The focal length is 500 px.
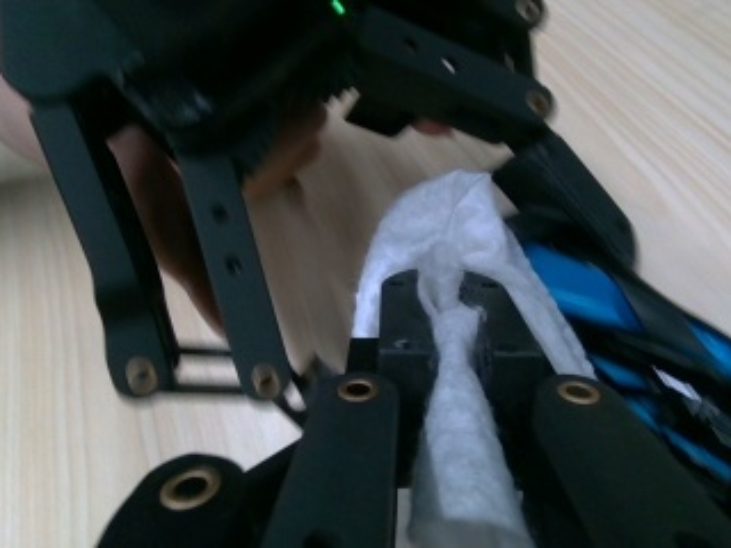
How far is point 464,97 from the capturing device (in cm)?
11.2

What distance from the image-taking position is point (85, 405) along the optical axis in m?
0.171

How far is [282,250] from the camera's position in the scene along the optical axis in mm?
183

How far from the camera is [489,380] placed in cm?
7.4

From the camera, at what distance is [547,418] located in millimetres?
62

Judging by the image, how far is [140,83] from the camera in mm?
92

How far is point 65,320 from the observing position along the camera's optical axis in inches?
7.57

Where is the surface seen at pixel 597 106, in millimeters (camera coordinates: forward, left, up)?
(178, -85, 62)

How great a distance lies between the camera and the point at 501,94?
0.371 feet

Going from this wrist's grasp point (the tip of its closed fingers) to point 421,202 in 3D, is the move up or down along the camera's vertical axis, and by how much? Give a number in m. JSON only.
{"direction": "up", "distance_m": 0.020}

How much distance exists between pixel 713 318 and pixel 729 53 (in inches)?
4.31

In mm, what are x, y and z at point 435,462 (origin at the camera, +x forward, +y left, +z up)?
(66, -9, -25)

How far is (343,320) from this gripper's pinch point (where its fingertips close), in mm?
54

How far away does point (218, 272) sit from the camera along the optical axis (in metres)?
0.097

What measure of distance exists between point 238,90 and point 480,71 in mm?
54

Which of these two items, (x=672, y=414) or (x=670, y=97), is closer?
(x=672, y=414)

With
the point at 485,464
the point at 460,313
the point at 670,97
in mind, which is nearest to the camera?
the point at 485,464

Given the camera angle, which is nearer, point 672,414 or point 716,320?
point 672,414

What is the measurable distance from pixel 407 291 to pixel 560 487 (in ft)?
0.130

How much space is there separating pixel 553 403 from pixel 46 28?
0.344 feet

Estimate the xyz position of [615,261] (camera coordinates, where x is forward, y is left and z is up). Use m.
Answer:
(0.116, -0.060, 0.003)

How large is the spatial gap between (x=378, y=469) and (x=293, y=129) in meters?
0.107

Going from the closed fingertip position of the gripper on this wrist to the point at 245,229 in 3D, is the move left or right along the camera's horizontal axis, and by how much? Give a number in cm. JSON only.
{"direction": "left", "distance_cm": 3.7}

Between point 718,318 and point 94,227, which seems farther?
point 718,318

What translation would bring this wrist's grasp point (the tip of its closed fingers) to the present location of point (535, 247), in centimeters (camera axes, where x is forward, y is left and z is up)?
(1.1, -2.9, 1.3)

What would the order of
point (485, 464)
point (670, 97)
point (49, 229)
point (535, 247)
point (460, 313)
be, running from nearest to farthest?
point (485, 464) → point (460, 313) → point (535, 247) → point (670, 97) → point (49, 229)

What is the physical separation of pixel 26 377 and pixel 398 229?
163 mm
